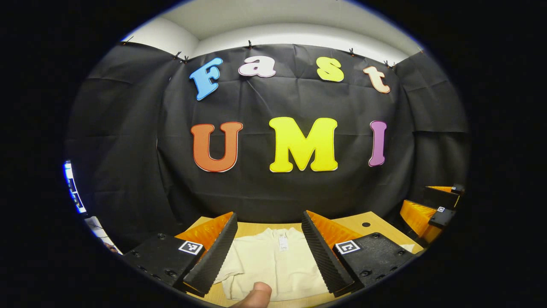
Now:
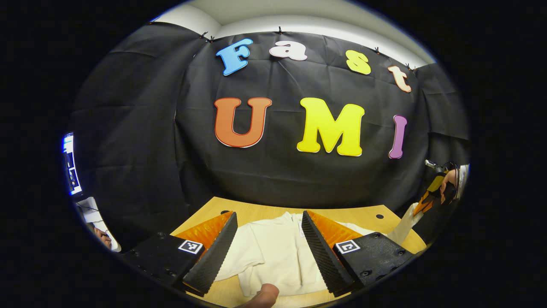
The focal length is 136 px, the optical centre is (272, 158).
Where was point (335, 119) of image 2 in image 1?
[305, 136]
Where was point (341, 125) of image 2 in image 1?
[313, 141]
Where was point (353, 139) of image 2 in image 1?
[326, 154]
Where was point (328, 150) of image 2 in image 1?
[301, 168]
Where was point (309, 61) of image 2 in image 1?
[278, 76]
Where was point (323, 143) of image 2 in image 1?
[295, 161]
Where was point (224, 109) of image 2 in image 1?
[200, 135]
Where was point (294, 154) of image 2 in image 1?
[269, 175]
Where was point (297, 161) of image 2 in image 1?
[272, 180]
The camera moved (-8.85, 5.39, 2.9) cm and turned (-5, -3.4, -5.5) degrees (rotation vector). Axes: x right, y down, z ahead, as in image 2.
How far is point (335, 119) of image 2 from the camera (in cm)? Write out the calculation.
Match in image 1: (305, 136)
Lens distortion: too large to triangulate
Depth by eye ≈ 57.7 cm
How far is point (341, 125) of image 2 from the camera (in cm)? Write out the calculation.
Match in image 1: (313, 141)
Lens distortion: too large to triangulate
Depth by eye ≈ 57.6 cm
